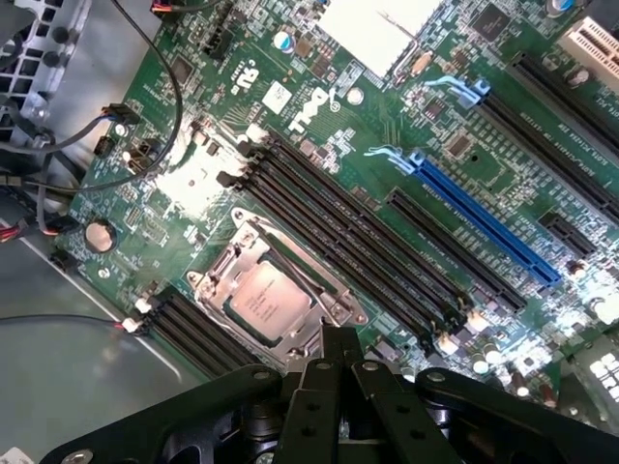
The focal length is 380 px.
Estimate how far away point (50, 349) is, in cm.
22.4
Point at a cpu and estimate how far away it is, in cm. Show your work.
Pixel: (264, 300)
Opposite edges: (243, 277), (293, 324)
Size in pixels = √((293 - 243)² + (324 - 277)²) = 69 px
True size ≈ 4.2 cm
Distance from the camera = focal length · true size / size in pixels = 380 · 4.2 / 69 = 23.1 cm
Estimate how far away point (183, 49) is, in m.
0.207
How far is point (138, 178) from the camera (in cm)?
23.1
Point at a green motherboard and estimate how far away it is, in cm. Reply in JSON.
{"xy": [319, 101], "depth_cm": 19.8}
